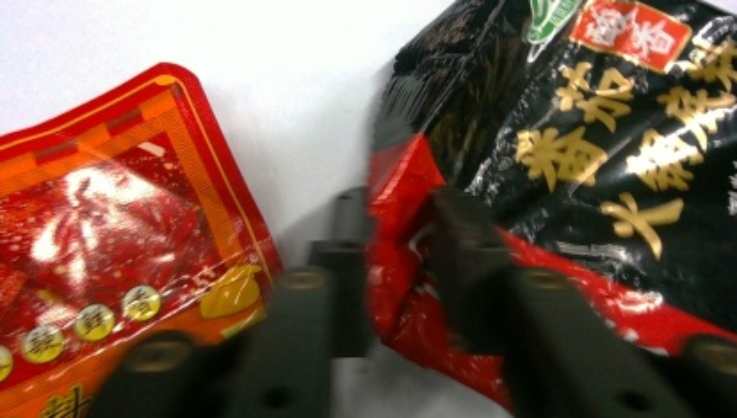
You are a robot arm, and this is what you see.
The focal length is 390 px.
For the log: distance between the packet located at (593, 146) and point (538, 79)? Report lengths in centimetres. Answer: 2.6 cm
Tell me the distance from the viewpoint to the packet located at (593, 146). Report lengths in centimetres. Answer: 11.2 cm
distance from point (376, 176) to point (545, 143)? Report lengths in centimetres. Answer: 5.7 cm
Tell me the distance from the viewpoint to point (24, 36). Report lengths in centimetres. Answer: 13.2 cm
Give me the depth of point (545, 143). Report lengths in centimetres. Answer: 11.2 cm
is point (291, 287) further away than 3 cm from cam
(Y/N) Answer: Y
